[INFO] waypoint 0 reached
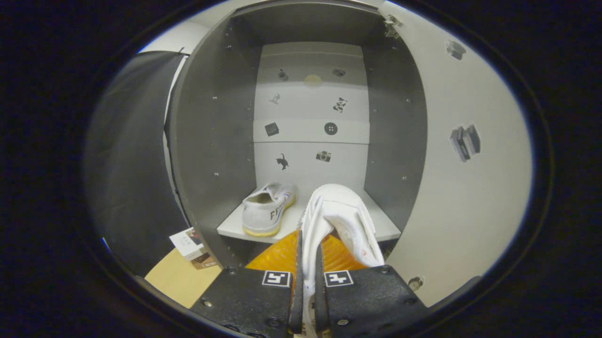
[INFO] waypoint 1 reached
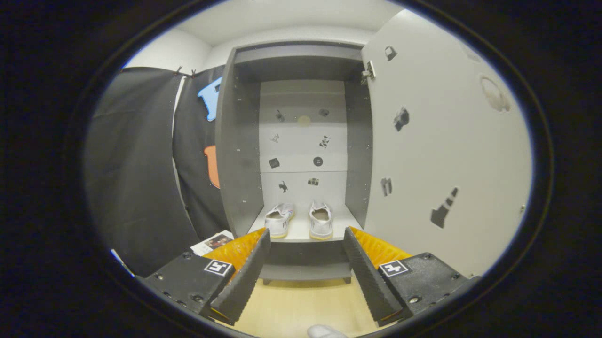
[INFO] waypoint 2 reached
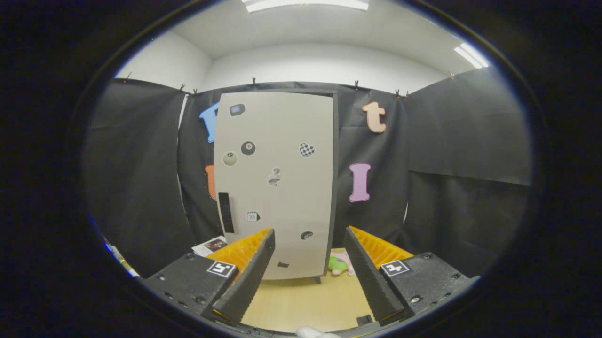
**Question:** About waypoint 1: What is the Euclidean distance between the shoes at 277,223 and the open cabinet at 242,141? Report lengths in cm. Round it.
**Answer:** The shoes at 277,223 and the open cabinet at 242,141 sit about 29cm from each other.

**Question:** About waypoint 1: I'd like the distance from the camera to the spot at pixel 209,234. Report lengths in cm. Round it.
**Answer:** The camera is separated from the spot at pixel 209,234 by 77cm.

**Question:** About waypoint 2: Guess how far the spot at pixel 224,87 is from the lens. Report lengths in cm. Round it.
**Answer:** The camera's distance to the spot at pixel 224,87 comes out to 100cm.

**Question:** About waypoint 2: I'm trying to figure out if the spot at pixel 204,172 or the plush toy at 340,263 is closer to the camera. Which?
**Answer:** Of the spot at pixel 204,172 and the plush toy at 340,263, the camera is closer to the plush toy at 340,263.

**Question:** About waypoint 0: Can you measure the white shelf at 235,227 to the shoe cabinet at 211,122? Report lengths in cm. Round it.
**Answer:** The real-world distance between the white shelf at 235,227 and the shoe cabinet at 211,122 is approximately 23cm.

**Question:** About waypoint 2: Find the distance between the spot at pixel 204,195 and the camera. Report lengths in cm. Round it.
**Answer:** The camera sees the spot at pixel 204,195 at a depth of 97cm.

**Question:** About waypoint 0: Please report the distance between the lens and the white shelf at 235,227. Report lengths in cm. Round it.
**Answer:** In camera coordinates, the white shelf at 235,227 has a depth of 24cm.

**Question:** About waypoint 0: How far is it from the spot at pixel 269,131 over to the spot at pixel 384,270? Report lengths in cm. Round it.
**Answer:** Between the spot at pixel 269,131 and the spot at pixel 384,270, the distance is 44cm.

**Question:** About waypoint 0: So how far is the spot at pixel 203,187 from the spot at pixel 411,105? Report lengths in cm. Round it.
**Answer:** In the real scene, the spot at pixel 203,187 and the spot at pixel 411,105 are separated by 39cm, point to point.

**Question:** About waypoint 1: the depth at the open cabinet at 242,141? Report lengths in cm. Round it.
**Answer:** The camera sees the open cabinet at 242,141 at a depth of 42cm.

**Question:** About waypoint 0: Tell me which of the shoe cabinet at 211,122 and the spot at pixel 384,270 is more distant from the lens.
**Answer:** Of the shoe cabinet at 211,122 and the spot at pixel 384,270, the one with the larger depth is the shoe cabinet at 211,122.

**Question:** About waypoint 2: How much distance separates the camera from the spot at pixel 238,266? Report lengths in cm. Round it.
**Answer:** The distance from the camera to the spot at pixel 238,266 is 8cm.

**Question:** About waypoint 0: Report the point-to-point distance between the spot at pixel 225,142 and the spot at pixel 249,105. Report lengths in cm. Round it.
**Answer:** The segment joining the spot at pixel 225,142 and the spot at pixel 249,105 has a length of 17cm.

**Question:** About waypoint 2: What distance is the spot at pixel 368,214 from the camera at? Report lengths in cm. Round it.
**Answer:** The z-distance from the camera to the spot at pixel 368,214 is 103cm.

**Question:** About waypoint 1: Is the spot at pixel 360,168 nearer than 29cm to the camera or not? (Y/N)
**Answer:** N

